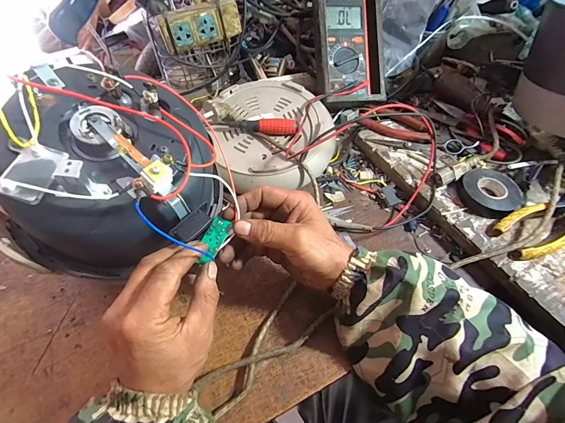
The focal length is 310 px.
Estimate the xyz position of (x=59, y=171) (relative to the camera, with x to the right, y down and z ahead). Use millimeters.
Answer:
(-156, -28, 214)

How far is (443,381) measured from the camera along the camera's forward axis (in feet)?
0.978

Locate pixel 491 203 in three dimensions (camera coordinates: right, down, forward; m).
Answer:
(0.272, -0.010, 0.399)

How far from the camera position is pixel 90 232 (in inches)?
10.27

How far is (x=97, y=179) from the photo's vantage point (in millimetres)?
255

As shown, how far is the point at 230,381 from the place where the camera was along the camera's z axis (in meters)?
0.318

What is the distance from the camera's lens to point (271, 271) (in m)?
0.388

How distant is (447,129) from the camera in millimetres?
490

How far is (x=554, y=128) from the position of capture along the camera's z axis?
1.337 ft

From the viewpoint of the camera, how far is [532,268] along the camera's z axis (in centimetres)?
36.3

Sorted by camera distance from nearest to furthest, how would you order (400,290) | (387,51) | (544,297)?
(400,290) → (544,297) → (387,51)

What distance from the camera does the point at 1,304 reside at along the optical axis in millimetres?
356

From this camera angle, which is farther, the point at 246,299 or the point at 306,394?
the point at 246,299

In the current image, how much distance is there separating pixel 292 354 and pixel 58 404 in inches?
9.30

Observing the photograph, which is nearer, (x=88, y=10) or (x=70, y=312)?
(x=70, y=312)

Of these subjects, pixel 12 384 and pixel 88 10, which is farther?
pixel 88 10

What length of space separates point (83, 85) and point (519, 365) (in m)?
0.479

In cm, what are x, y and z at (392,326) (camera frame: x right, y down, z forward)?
(10.5, 10.9, 29.1)

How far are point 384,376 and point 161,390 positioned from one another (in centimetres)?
20.8

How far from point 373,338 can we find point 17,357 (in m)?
0.372

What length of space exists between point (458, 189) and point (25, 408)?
566 millimetres

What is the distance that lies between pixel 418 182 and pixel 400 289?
216mm

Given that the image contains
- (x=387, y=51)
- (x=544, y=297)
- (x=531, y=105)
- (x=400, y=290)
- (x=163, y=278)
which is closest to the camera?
(x=163, y=278)
